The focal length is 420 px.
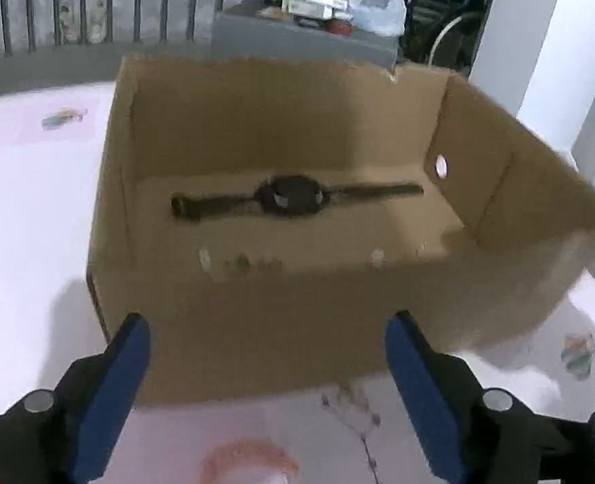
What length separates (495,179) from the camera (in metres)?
0.326

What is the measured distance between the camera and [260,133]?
34.3 centimetres

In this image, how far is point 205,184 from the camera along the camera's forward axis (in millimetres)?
349

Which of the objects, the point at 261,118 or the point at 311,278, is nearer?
the point at 311,278

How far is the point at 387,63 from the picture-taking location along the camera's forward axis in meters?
1.079

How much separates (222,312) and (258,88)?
0.729 feet

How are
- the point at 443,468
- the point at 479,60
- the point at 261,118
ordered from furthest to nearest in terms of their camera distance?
the point at 479,60, the point at 261,118, the point at 443,468

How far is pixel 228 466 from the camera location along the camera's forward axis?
187mm

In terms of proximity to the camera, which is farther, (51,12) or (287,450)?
(51,12)

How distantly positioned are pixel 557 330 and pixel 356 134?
248 mm

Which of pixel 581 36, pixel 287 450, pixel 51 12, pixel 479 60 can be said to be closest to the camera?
pixel 287 450

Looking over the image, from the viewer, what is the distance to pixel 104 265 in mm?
127

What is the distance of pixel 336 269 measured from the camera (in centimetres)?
14.5

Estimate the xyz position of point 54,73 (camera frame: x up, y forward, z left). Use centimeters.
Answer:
(75.2, 155.1, 109.7)

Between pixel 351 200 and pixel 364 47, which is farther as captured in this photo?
pixel 364 47

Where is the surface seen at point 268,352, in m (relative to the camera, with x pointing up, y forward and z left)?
(-0.049, 0.179, 0.012)

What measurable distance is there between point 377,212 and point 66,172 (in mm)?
279

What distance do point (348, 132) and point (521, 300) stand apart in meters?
0.216

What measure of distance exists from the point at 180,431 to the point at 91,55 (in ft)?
6.783

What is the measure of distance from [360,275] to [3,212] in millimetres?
294

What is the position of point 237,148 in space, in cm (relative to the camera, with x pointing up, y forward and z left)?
(8.0, 34.7, 5.1)

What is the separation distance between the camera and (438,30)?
150.4cm

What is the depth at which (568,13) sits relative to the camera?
38.43 inches
